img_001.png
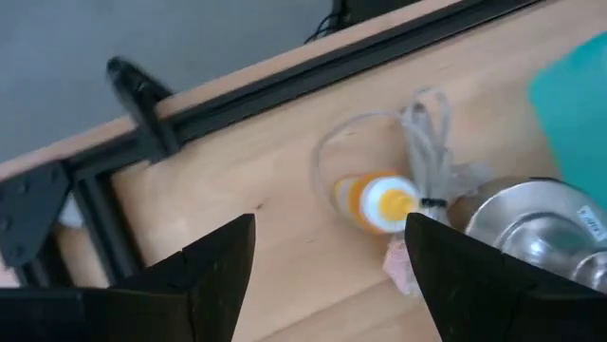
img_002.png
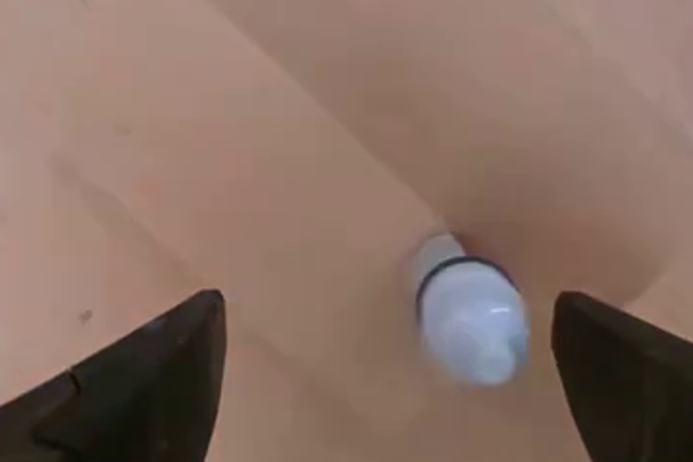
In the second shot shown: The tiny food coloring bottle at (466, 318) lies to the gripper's right.
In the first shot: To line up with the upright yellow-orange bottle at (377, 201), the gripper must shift right.
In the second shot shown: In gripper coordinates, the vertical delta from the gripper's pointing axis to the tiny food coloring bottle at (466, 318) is 2mm up.
